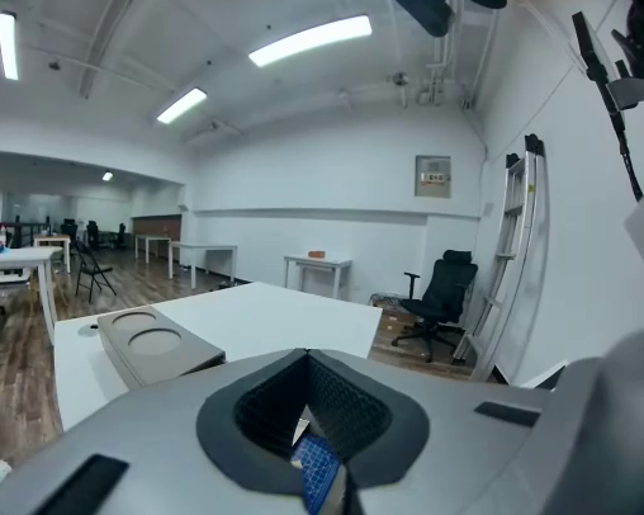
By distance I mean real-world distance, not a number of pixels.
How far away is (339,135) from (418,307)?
102.97 inches

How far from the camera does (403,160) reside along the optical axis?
2.366m

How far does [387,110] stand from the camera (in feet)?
7.758

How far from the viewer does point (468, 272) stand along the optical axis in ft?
6.216

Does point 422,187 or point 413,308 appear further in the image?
point 422,187

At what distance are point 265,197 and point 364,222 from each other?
1754 millimetres

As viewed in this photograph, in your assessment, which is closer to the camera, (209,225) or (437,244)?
(437,244)

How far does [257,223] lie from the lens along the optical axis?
3.338 meters

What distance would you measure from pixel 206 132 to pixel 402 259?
4.403 meters

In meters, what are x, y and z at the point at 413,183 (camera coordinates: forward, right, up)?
(2.342, 1.224, 0.973)

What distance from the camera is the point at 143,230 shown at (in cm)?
424.7

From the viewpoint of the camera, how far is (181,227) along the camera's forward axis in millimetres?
3997

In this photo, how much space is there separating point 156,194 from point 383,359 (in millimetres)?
6321

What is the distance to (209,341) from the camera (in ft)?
1.156

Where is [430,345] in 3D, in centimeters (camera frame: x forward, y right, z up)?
(172.5, 110.3, -88.3)

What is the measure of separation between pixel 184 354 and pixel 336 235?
106.65 inches

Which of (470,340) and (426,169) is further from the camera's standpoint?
(426,169)

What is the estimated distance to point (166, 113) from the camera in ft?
6.356

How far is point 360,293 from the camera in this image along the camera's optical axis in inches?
108.58

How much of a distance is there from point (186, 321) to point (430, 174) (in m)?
2.844

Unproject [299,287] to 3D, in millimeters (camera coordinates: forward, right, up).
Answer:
(3095, -359, -490)

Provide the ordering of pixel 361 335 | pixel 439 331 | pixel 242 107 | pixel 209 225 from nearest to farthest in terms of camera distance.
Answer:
pixel 361 335 < pixel 439 331 < pixel 242 107 < pixel 209 225

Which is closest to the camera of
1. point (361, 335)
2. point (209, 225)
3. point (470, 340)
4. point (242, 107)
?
point (361, 335)
